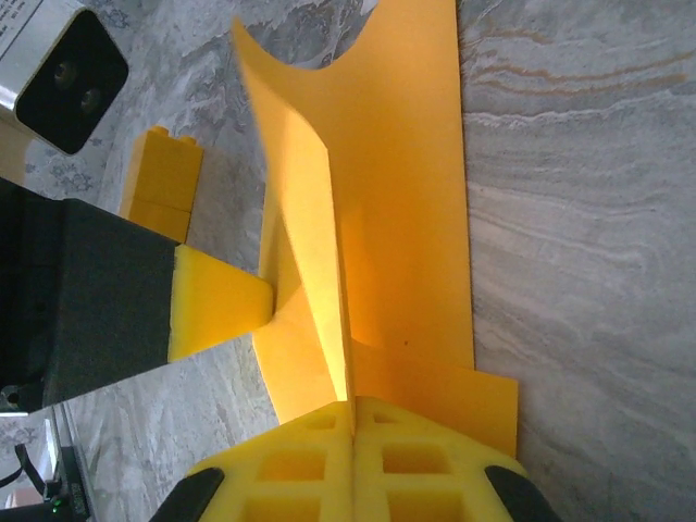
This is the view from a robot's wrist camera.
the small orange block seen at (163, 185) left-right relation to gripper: left
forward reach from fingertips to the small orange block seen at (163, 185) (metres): 0.161
